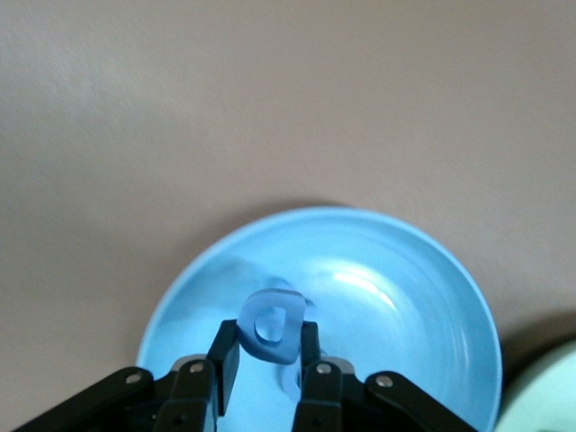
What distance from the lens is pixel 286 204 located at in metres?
0.20

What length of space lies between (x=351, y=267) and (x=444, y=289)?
0.175 feet

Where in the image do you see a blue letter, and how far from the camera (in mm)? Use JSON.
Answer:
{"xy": [272, 323], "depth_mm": 163}

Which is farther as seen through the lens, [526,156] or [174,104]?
[526,156]

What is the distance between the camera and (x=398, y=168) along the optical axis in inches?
7.99

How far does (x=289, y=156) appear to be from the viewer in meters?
0.20

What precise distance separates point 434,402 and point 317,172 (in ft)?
0.42

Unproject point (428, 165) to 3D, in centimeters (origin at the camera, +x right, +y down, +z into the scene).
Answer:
(8.1, -3.2, 20.5)

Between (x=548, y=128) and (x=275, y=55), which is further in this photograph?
(x=548, y=128)

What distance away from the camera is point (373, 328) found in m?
0.20

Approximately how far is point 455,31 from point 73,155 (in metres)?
0.22

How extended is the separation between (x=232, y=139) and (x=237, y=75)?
0.114 feet

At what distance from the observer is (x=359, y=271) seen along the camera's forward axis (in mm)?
198

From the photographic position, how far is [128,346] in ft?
0.65

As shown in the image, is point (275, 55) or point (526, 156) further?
point (526, 156)

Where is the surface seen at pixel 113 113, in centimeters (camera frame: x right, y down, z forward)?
(-9.4, -5.6, 18.4)

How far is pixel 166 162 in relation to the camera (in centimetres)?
18.9

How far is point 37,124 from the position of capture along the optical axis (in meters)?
0.18
